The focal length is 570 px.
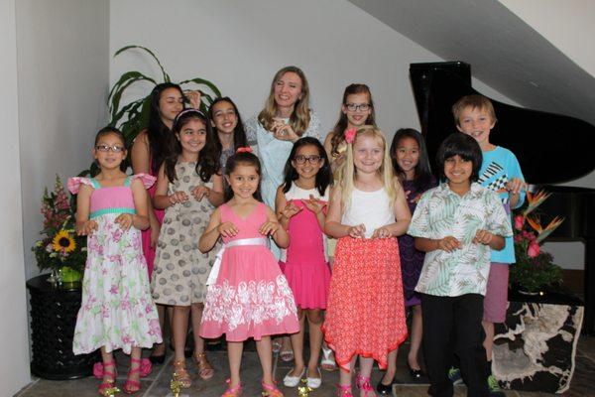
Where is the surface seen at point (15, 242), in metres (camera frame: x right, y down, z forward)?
(-1.36, 0.21, 2.75)

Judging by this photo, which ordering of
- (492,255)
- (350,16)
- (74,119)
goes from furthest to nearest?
(350,16)
(74,119)
(492,255)

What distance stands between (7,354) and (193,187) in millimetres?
1175

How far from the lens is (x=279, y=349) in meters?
3.35

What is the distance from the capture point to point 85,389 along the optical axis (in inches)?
111

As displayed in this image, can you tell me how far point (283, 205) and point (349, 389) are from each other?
36.0 inches

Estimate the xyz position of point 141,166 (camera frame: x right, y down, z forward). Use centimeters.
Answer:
(-87, -18, 317)

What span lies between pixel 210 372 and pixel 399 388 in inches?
38.1

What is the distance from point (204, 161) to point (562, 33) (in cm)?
200

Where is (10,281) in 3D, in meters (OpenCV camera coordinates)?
(-1.37, 0.39, 2.71)

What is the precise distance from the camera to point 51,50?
11.6 ft

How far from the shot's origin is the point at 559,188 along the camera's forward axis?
3.88m

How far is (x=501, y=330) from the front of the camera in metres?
2.83

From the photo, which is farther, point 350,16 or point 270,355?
point 350,16

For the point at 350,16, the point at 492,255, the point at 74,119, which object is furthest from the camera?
the point at 350,16

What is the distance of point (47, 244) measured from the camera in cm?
297

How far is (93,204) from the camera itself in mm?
2756

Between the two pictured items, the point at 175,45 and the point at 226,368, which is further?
the point at 175,45

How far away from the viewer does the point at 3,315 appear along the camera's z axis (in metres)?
2.66

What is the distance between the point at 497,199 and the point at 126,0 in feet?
12.2

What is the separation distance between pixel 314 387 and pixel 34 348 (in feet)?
4.86

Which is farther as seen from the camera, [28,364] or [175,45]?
[175,45]

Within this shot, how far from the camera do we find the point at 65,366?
9.59 ft
